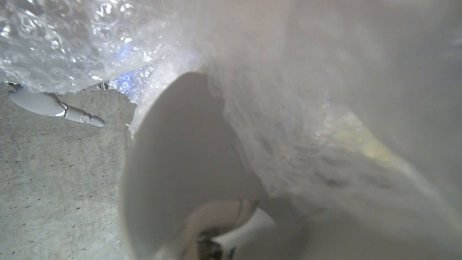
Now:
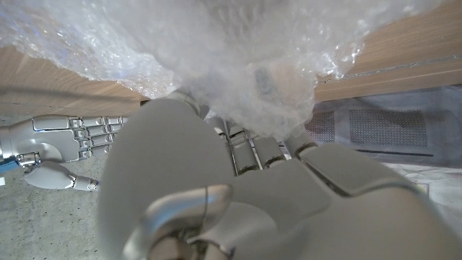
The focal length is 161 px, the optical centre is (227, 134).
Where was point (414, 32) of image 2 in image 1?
out of view
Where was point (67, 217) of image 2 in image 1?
[57, 161]
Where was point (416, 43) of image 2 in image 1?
out of view
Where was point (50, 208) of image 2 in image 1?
[37, 151]
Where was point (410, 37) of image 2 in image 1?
out of view
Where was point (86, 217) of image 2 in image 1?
[78, 163]
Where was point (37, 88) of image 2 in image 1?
out of view
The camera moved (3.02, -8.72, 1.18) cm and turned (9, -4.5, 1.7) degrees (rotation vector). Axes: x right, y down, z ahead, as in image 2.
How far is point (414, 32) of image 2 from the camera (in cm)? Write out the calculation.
Same point in image 1: out of view, so can't triangulate
Depth by eye ~ 17.5 cm
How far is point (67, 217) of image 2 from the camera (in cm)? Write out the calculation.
Same point in image 1: (57, 161)
Lens distortion: small, but non-square pixels can throw off triangulation
Depth by eye ~ 66.1 cm
